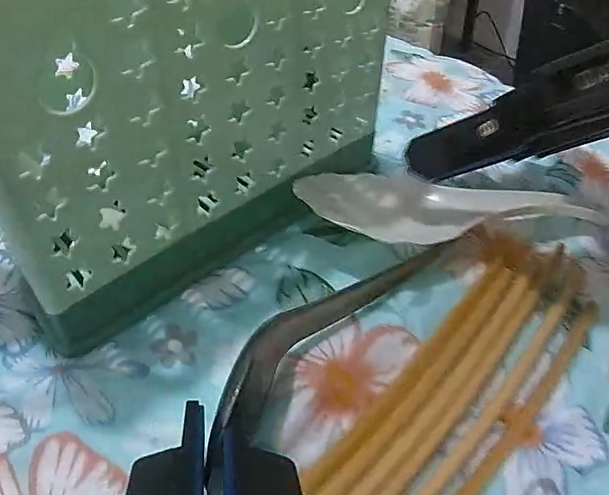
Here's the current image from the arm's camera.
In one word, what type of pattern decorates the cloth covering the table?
Floral
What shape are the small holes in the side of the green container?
Five-pointed stars
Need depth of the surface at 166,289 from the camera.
7.2 in
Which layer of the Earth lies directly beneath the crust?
The mantle
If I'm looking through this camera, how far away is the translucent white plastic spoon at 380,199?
8.8 in
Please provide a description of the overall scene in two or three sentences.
A green perforated container stands on a table covered with a patterned light blue cloth. Beside it lie a white spoon and several slender tan sticks, while a curved metallic utensil extends from the dark gripper at the bottom of the view. Another dark mechanical part reaches in from the right.
